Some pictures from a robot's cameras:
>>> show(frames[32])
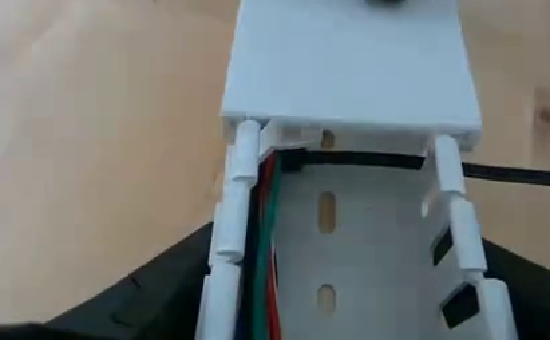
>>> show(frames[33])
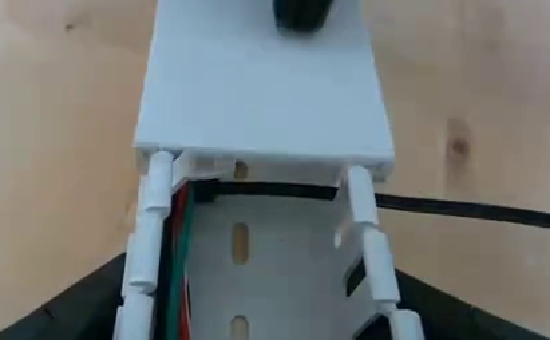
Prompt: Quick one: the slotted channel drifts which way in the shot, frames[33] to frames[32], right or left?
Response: Right

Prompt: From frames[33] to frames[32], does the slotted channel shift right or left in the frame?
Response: Right

